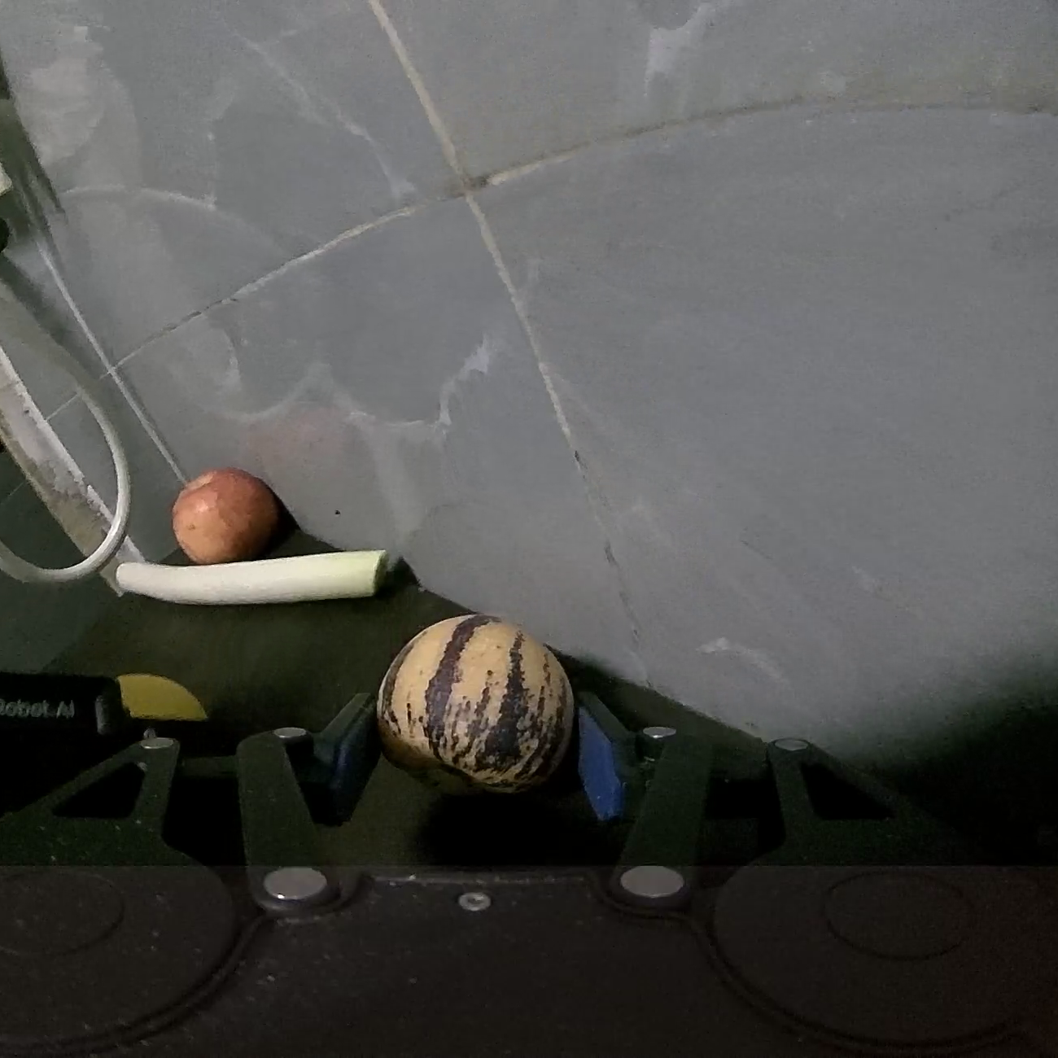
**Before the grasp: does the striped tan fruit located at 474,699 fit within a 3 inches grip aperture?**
Yes

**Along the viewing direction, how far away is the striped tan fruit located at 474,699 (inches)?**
4.7

